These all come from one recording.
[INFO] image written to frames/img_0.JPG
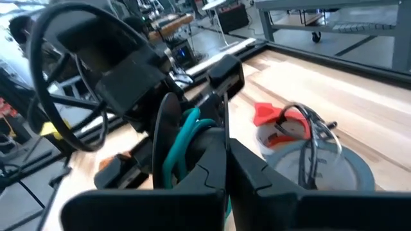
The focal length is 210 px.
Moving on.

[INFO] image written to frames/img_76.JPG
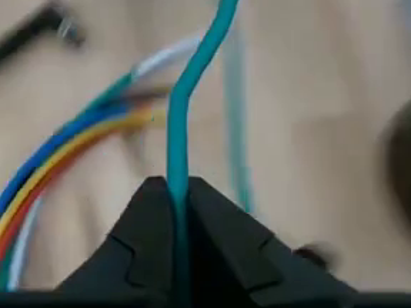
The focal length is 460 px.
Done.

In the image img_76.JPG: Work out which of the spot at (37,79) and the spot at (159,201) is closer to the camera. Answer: the spot at (159,201)
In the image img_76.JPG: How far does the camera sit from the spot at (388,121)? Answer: about 10.4 in
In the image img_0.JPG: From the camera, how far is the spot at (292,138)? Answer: about 13.8 in
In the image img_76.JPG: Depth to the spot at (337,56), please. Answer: about 10.7 in
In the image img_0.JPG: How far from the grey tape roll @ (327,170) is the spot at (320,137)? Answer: about 1.8 in
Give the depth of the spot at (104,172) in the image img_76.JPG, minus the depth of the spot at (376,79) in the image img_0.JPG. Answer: -6.0 in
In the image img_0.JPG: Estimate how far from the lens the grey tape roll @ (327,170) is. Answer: about 8.4 in
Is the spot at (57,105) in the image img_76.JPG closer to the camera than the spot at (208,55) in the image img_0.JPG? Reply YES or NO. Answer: YES
